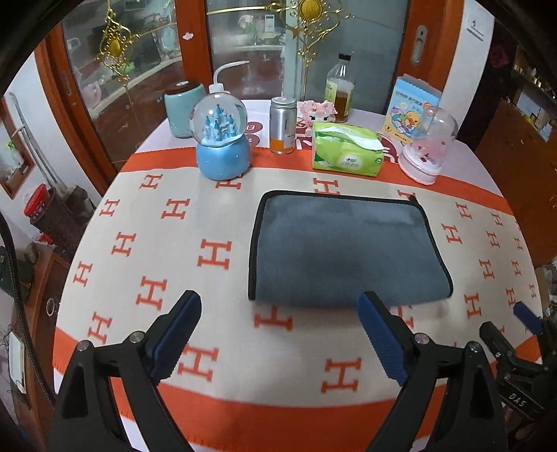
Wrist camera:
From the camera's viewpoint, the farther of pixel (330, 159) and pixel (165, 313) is pixel (330, 159).
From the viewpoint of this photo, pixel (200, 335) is 9 in away.
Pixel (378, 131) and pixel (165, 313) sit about 25 in from each other.
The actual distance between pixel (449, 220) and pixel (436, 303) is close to 8 in.
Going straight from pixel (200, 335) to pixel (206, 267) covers 4 in.
